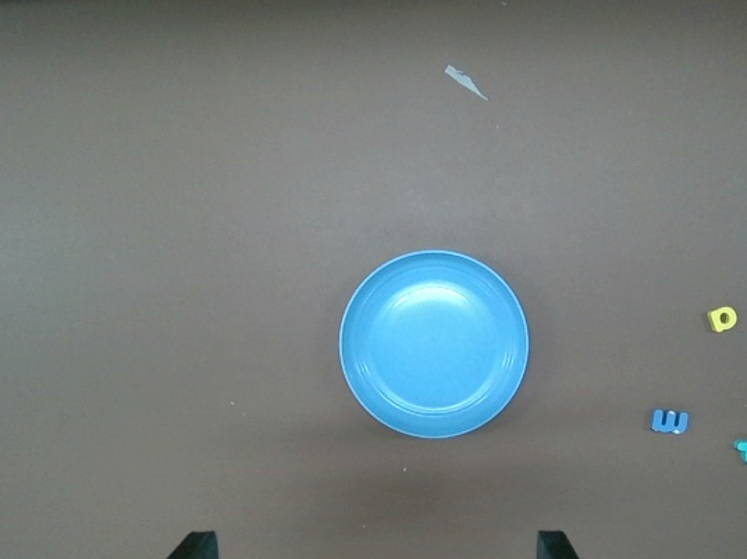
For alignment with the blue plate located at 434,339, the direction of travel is right.
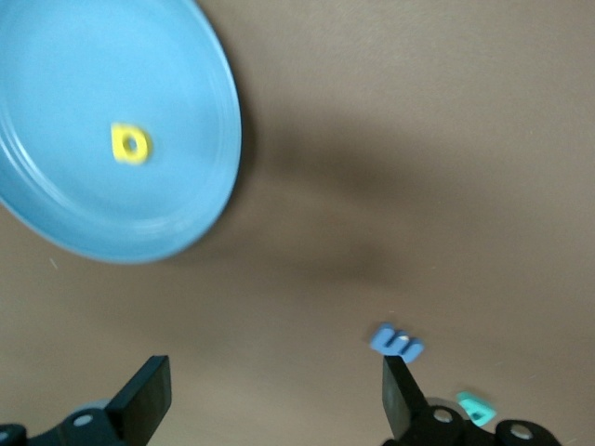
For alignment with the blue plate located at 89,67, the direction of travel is left.
